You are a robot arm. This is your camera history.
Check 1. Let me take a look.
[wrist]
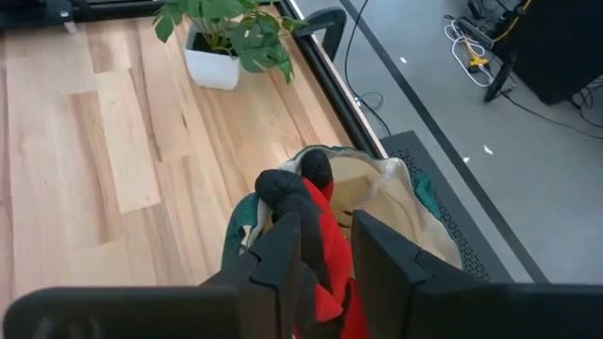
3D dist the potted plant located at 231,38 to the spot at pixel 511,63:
1825 millimeters
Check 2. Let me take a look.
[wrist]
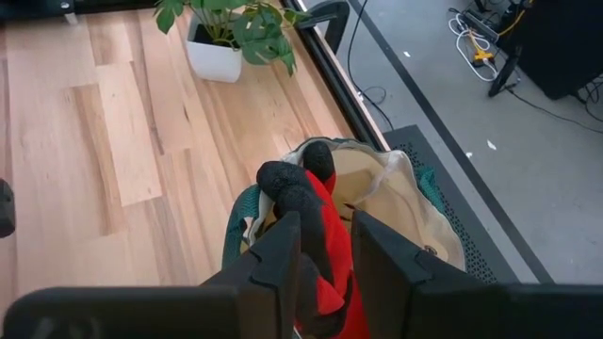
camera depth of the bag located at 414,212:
245 millimeters
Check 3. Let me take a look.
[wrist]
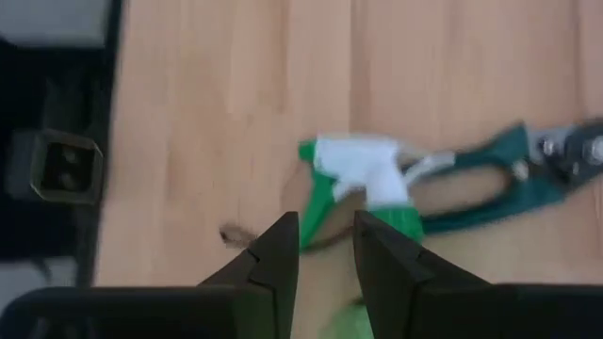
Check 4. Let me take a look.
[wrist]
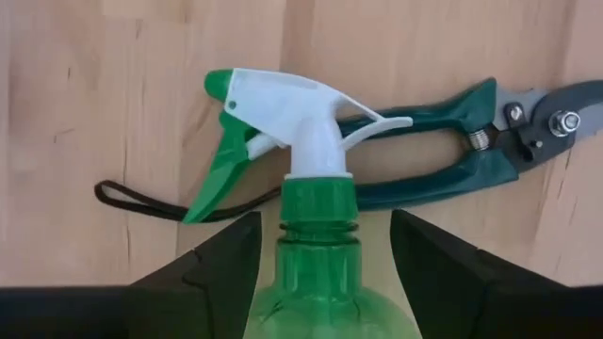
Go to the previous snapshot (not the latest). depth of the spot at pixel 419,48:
203 millimeters
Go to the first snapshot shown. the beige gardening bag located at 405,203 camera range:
248 millimeters
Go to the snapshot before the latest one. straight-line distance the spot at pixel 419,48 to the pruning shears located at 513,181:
102 millimeters
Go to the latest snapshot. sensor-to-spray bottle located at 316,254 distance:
105 millimeters
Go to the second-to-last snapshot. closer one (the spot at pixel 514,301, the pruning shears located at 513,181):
the spot at pixel 514,301
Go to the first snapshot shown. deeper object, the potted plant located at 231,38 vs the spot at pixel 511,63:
the spot at pixel 511,63
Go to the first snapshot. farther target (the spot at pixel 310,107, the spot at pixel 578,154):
the spot at pixel 578,154
